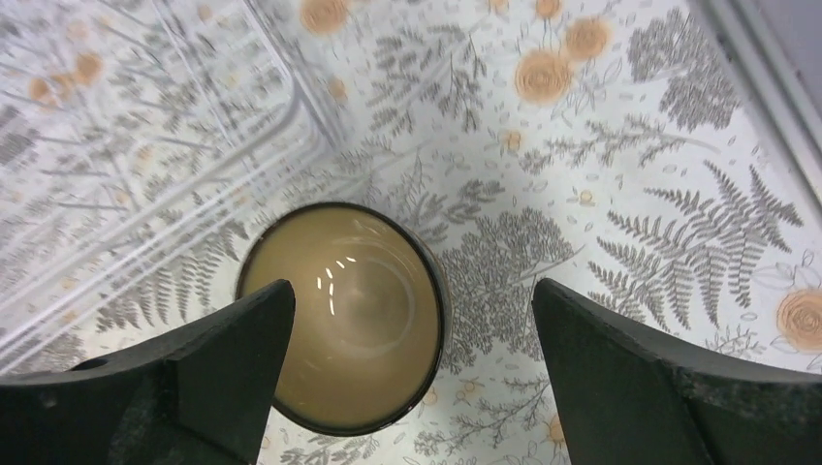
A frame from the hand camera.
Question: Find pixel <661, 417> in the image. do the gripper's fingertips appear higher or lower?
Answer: higher

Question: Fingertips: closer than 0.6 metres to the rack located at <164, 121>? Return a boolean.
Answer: true

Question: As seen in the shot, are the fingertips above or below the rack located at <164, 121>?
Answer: below

